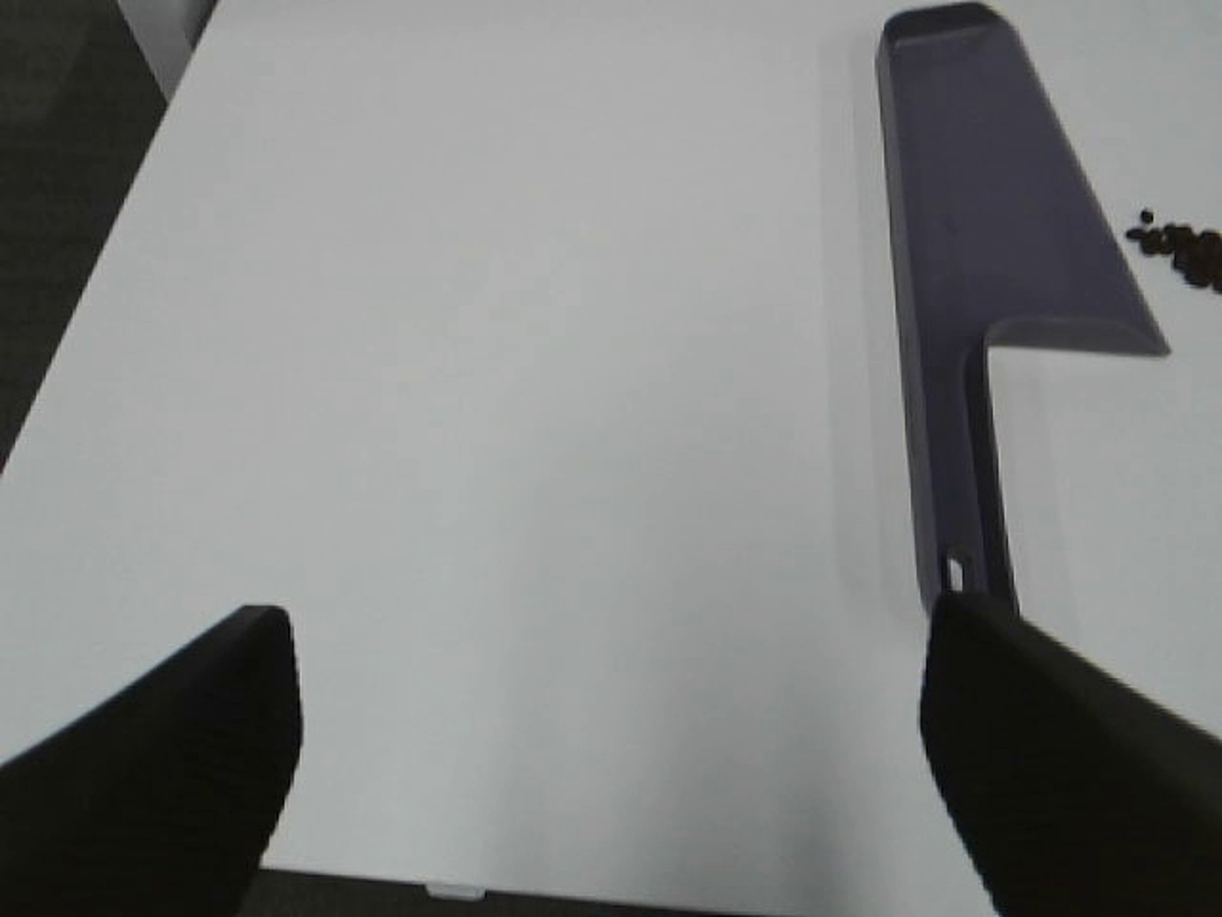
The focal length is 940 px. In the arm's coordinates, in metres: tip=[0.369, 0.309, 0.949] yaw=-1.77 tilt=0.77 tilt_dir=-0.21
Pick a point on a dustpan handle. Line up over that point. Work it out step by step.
Dustpan handle: pixel (963, 516)
Where the gripper would land: (583, 762)
Gap right in the picture ≈ 0.135 m
Gap up in the picture ≈ 0.085 m
Picture right, in the arm's axes = (cos(yaw), sin(yaw)) = (cos(-1.77), sin(-1.77)) = (-0.198, -0.980)
Picture up, in the arm's axes = (-sin(yaw), cos(yaw)) = (0.980, -0.198)
Move = gap right * picture right + gap up * picture up = 0.135 * (-0.198, -0.980) + 0.085 * (0.980, -0.198) = (0.057, -0.149) m
Target = tip + move = (0.369, 0.309) + (0.057, -0.149) = (0.426, 0.160) m
Distance to move = sqrt(0.057^2 + (-0.149)^2) = 0.160 m
Lined up already (within 0.02 m)? 0.160 >= 0.02, so no
